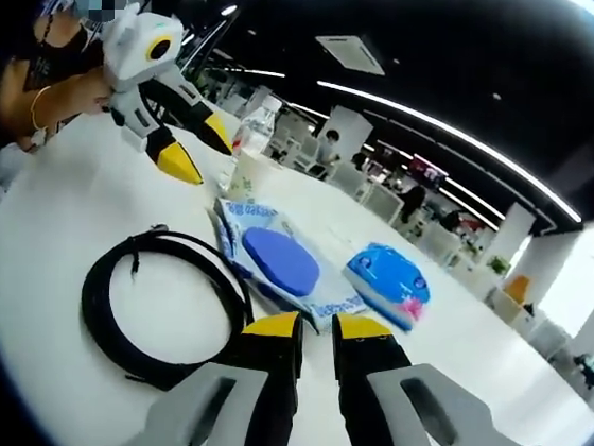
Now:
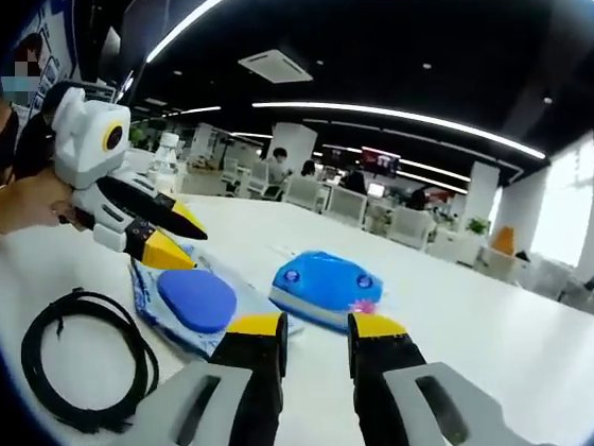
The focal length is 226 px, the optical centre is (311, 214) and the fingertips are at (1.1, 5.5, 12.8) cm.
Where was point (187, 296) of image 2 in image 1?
[274, 257]
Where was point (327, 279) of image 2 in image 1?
[392, 273]
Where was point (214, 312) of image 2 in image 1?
[300, 277]
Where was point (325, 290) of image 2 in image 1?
[389, 282]
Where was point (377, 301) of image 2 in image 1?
[425, 302]
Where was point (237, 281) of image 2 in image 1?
[317, 254]
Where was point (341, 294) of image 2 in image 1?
[399, 289]
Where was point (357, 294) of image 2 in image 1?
[412, 293]
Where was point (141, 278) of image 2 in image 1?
[230, 230]
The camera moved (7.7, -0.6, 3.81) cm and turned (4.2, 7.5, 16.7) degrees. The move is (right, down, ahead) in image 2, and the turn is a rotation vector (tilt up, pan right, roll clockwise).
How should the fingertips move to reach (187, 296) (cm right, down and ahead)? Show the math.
Match in image 1: (274, 257)
Lens distortion: too large to triangulate
Depth ≈ 19.7 cm
Right of the camera ≈ -12.9 cm
Down from the camera ≈ 8.6 cm
Offset = (right, down, depth) - fingertips = (-12.9, 8.6, 19.7) - (1.1, 5.5, 12.8) = (-14.0, 3.1, 6.9) cm
Would closing now pinch that exact spot? no
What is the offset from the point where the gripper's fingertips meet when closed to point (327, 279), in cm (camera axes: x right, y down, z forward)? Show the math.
Match in image 1: (392, 273)
Lens distortion: too large to triangulate
Depth ≈ 26.6 cm
Right of the camera ≈ 1.9 cm
Down from the camera ≈ 8.0 cm
Offset = (right, down, depth) - fingertips = (1.9, 8.0, 26.6) - (1.1, 5.5, 12.8) = (0.8, 2.5, 13.8) cm
Would closing now pinch that exact spot? no
